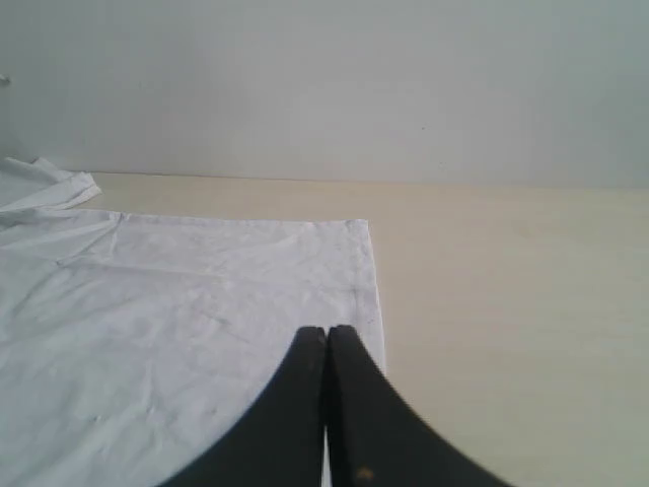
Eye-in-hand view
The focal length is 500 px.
Input: For my depth test, please say which of the surface at (636, 153) and the hem @ (364, 266) is the farther object.
(a) the hem @ (364, 266) (b) the surface at (636, 153)
Output: b
Input: Let me know the depth of the surface at (401, 121).
(a) 131.5 centimetres (b) 91.1 centimetres (c) 63.1 centimetres (d) 189.8 centimetres
Output: c
Input: what depth is the surface at (26, 411) at
(a) 145.7 centimetres (b) 34.4 centimetres (c) 16.7 centimetres (d) 70.8 centimetres
Output: b
Input: what is distance of the surface at (499, 56) to the camera
(a) 14.8 centimetres (b) 7.5 centimetres (c) 57.3 centimetres (d) 29.2 centimetres
Output: c
Input: i need the depth for the surface at (256, 332)
(a) 8.5 centimetres (b) 14.4 centimetres (c) 24.6 centimetres (d) 41.8 centimetres
Output: d
Input: Could you estimate how far the surface at (202, 176) is from the camera?
(a) 69.6 centimetres (b) 97.9 centimetres
Output: a
Input: Calculate the distance from the surface at (401, 121) to the surface at (636, 153).
(a) 46.3 centimetres (b) 71.4 centimetres (c) 30.0 centimetres
Output: c
Input: I'm wondering how far the surface at (256, 332) is from the hem @ (364, 266).
(a) 3.0 centimetres (b) 14.0 centimetres (c) 6.5 centimetres
Output: b
